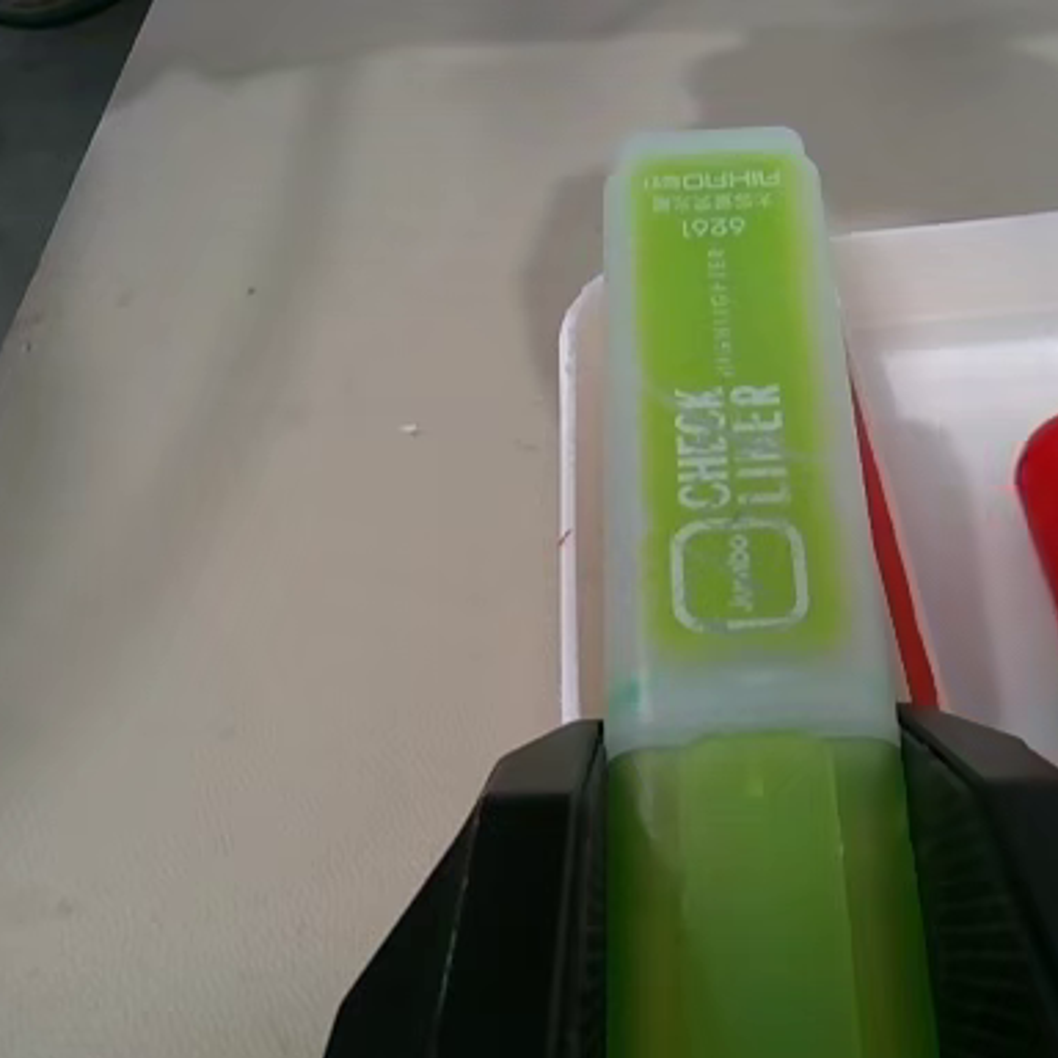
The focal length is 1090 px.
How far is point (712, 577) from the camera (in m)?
0.096
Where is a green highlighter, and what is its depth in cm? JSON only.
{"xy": [770, 1004], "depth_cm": 7.9}
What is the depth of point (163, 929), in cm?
11.9
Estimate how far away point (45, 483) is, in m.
0.164
